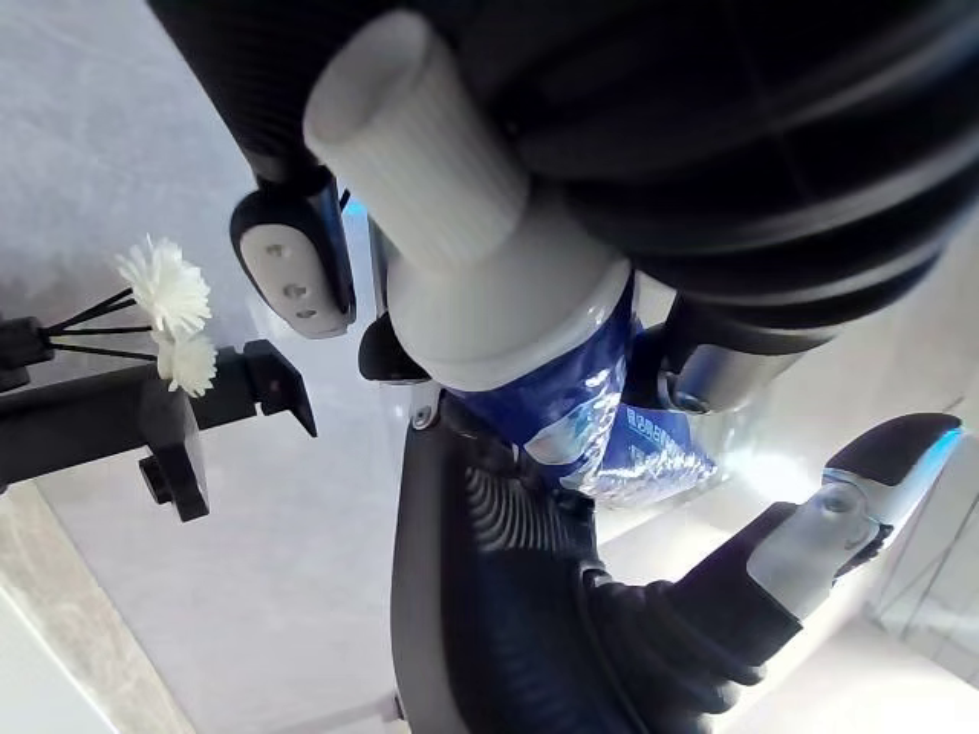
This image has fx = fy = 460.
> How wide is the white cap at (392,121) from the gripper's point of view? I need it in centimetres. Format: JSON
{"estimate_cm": 1.9}
